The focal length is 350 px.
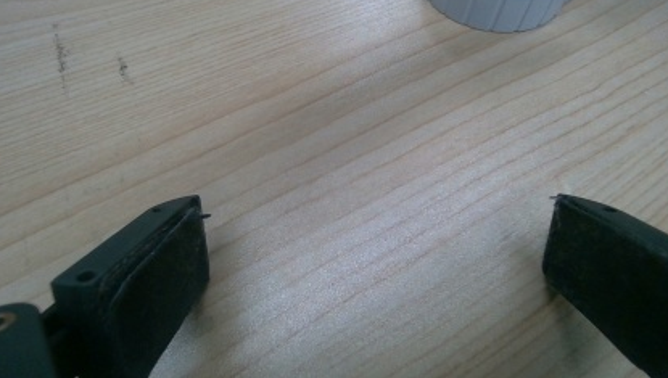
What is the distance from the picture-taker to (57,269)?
98 mm

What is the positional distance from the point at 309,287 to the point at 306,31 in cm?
10.0

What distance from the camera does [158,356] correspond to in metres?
0.067

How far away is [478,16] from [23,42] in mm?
179

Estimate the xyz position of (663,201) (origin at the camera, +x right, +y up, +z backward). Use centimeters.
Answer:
(9.9, -0.4, -10.3)

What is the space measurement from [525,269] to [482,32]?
94 mm

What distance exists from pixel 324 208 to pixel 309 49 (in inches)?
2.65

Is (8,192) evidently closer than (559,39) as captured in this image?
Yes

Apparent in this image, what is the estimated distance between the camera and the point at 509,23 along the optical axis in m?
0.133

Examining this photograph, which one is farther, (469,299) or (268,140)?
(268,140)

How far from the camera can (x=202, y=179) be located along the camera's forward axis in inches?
4.33

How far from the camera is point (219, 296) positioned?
0.094 metres

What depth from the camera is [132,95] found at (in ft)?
0.413

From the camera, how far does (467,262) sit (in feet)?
0.315

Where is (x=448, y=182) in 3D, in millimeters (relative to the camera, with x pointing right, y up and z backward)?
(35, 2, -107)

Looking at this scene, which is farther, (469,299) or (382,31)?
(382,31)

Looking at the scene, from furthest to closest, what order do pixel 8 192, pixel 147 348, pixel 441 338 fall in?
pixel 8 192 > pixel 441 338 > pixel 147 348

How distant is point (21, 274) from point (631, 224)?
0.488 feet

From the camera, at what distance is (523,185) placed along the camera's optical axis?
0.349 ft

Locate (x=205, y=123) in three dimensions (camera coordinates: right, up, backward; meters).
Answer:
(-0.044, 0.023, -0.120)

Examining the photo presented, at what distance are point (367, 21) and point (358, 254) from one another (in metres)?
0.097

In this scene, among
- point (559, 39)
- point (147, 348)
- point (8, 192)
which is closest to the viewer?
point (147, 348)

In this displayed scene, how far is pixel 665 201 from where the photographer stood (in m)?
0.103
